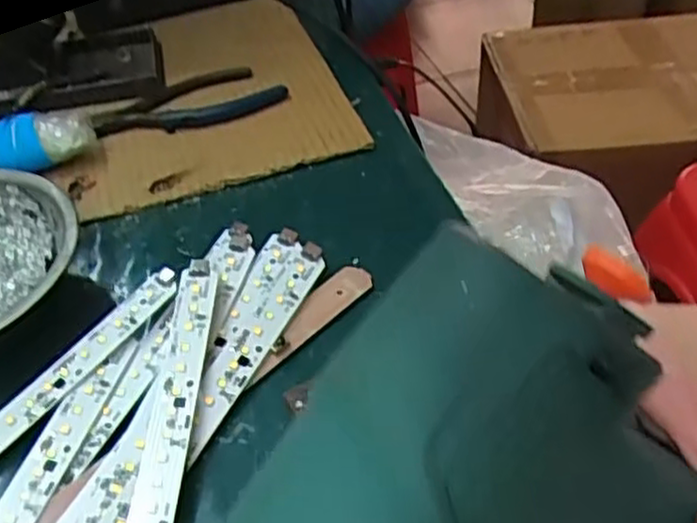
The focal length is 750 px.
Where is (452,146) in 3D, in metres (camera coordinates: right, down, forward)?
(0.100, -0.110, 0.722)

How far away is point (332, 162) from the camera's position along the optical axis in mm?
432

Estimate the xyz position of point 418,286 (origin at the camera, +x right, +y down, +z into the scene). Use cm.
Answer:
(1.2, 0.4, 13.3)

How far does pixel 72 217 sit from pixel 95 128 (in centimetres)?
10.4

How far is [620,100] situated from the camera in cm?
107.2

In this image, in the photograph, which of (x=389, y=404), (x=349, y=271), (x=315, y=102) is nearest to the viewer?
(x=389, y=404)

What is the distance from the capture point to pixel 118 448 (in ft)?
1.00

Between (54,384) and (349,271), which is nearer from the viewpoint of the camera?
(54,384)

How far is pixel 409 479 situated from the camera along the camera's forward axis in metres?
0.11

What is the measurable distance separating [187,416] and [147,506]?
38 mm

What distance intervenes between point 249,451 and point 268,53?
0.952 ft

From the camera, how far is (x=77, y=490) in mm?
296

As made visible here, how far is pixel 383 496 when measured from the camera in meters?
0.11

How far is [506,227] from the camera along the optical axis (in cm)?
65.7

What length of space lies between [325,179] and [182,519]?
0.20 m

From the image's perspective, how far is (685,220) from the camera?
88.0 cm

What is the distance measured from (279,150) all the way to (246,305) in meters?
0.12

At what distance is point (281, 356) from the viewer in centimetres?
33.7

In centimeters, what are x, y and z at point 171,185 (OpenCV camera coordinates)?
(-10.0, -4.3, 42.3)

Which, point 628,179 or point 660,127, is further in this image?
point 660,127

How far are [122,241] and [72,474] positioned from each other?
138 millimetres

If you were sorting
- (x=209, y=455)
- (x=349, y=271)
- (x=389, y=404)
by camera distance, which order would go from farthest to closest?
1. (x=349, y=271)
2. (x=209, y=455)
3. (x=389, y=404)

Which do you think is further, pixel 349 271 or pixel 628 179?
pixel 628 179
